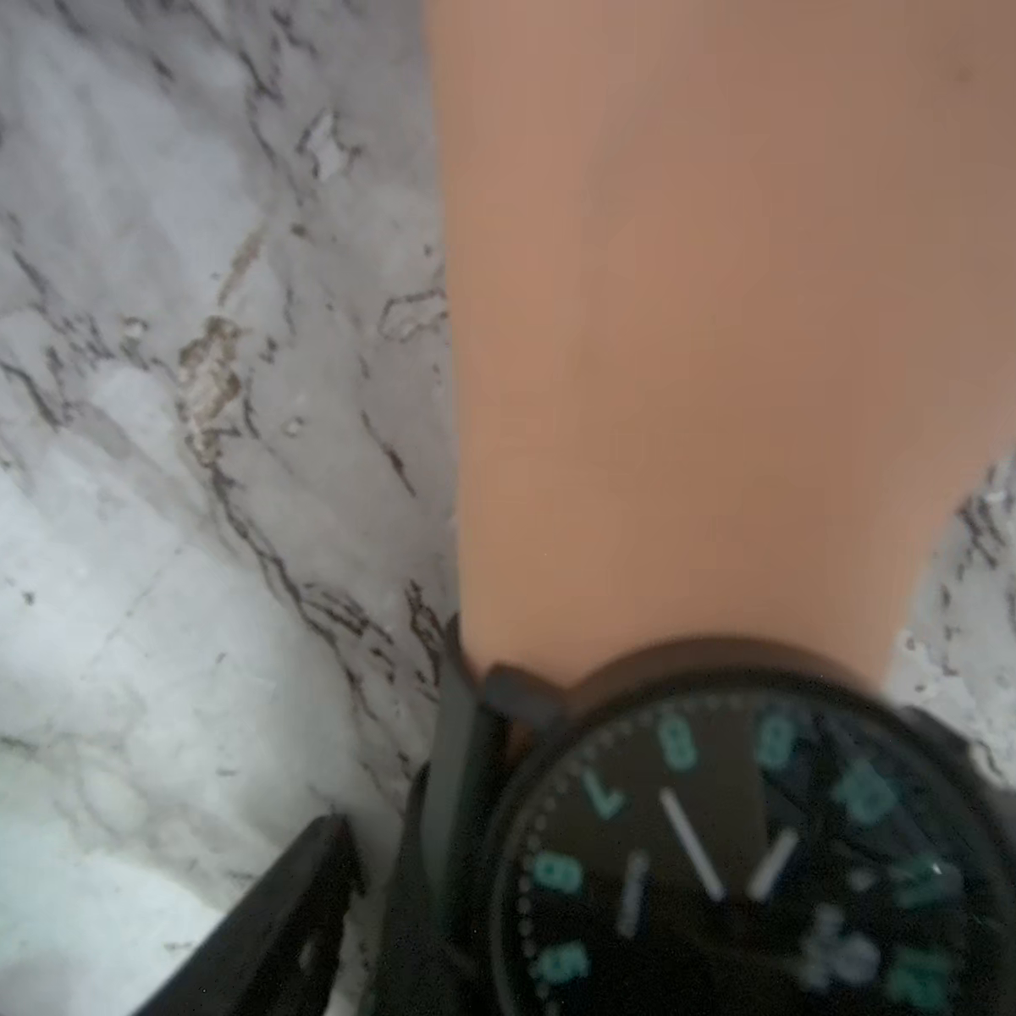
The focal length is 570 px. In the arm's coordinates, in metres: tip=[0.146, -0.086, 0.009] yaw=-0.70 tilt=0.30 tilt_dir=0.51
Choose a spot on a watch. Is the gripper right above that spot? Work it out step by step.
Watch: pixel (828, 883)
Spot straight below the gripper: (531, 821)
Error right in the image ≈ 0.020 m
Error up in the image ≈ 0.030 m, ignoring height (the point only appears below the landing spot because of the viewpoint)
Image right, in the arm's axes = (cos(yaw), sin(yaw)) = (cos(-0.70), sin(-0.70)) = (0.765, -0.644)
Image up, in the arm's axes = (-sin(yaw), cos(yaw)) = (0.644, 0.765)
Move = error right × image right + error up × image up = 0.020 × (0.765, -0.644) + 0.030 × (0.644, 0.765) = (0.035, 0.010) m
Target = tip + move = (0.146, -0.086) + (0.035, 0.010) = (0.181, -0.076) m
Distance to move = √(0.035² + 0.010²) = 0.036 m
Lined up (within 0.02 m)? 0.036 ≥ 0.02, so no
